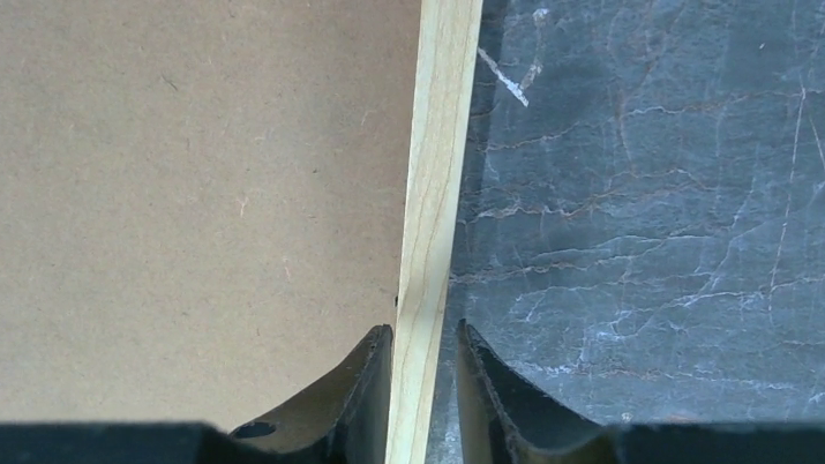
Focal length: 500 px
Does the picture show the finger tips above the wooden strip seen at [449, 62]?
No.

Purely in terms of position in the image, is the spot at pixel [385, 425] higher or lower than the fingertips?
In the image, the spot at pixel [385, 425] appears lower than the fingertips.

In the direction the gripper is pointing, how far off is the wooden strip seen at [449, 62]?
1.7 inches more.

